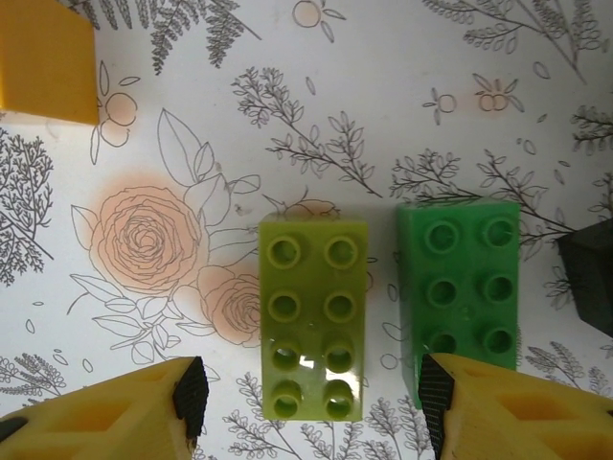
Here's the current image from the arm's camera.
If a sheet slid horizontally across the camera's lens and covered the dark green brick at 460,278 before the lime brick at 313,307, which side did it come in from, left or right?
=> right
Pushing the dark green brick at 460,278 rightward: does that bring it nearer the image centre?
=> no
